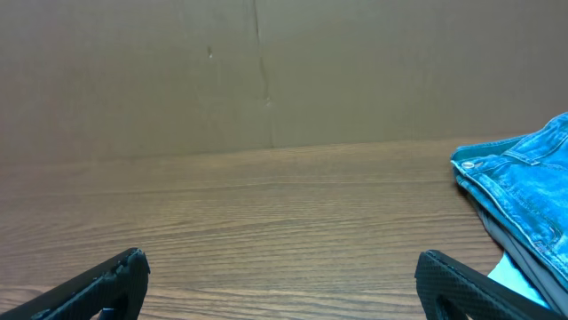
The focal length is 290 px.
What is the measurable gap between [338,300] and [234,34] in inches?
19.15

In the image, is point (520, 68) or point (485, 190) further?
point (520, 68)

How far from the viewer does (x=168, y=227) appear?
0.432 metres

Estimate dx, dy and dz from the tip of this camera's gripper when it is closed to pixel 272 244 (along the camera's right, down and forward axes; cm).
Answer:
(-1.1, 7.6, 27.6)

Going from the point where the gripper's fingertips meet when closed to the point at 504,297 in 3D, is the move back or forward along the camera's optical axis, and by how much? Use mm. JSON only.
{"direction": "back", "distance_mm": 33}

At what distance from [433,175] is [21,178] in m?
0.891

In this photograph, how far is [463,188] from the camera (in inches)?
16.85

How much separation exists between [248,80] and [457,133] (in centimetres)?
44.4

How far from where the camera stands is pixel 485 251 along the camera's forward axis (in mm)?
318

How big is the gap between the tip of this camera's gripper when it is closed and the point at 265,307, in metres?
0.228

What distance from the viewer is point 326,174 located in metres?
0.516

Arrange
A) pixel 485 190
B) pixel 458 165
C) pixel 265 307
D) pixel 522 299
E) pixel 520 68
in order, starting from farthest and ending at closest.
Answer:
pixel 520 68
pixel 458 165
pixel 485 190
pixel 265 307
pixel 522 299

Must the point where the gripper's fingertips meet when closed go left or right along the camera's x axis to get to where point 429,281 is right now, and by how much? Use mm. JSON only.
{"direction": "right", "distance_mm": 46}

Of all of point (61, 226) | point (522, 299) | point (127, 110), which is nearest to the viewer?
point (522, 299)

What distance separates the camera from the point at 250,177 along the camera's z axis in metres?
0.543

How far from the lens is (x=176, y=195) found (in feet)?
1.688

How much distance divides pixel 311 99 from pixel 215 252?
14.19 inches

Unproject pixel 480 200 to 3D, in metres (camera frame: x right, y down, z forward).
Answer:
(0.252, 0.053, 0.361)

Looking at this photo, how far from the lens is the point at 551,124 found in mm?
413

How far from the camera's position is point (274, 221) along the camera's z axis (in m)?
0.414

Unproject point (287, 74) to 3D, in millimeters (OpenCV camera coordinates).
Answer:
(11, -169, 575)

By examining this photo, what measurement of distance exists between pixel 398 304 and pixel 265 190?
273 millimetres

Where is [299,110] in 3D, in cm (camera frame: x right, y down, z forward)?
(3.8, -10.1, 60.6)

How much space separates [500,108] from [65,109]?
36.84 inches

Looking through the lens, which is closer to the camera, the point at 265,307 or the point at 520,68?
the point at 265,307

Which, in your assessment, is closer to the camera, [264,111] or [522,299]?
[522,299]

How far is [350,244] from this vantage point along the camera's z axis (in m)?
0.354
